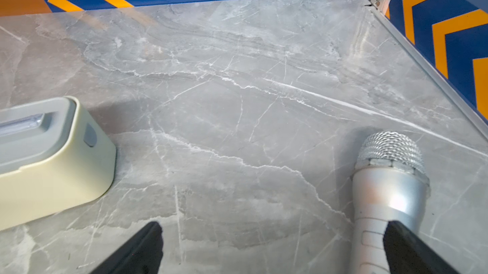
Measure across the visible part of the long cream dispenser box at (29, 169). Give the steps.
Real size ~ 7.4 cm
Edges: (15, 106), (41, 217)
Size in pixels = sqrt((41 - 15)**2 + (217 - 106)**2) = 114 px
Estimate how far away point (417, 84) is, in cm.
26.6
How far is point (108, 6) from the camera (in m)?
0.41
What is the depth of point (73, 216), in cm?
16.9
